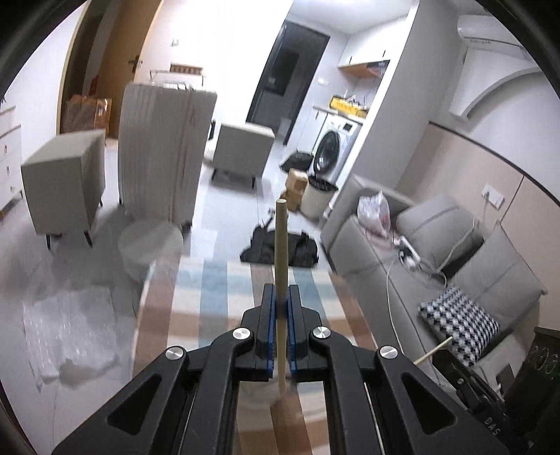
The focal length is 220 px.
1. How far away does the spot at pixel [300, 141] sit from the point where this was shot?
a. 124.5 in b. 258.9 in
a
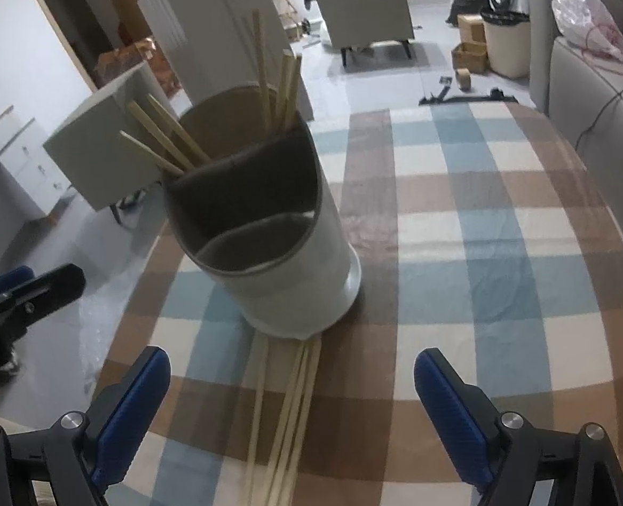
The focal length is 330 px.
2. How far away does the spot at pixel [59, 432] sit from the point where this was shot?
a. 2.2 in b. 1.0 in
a
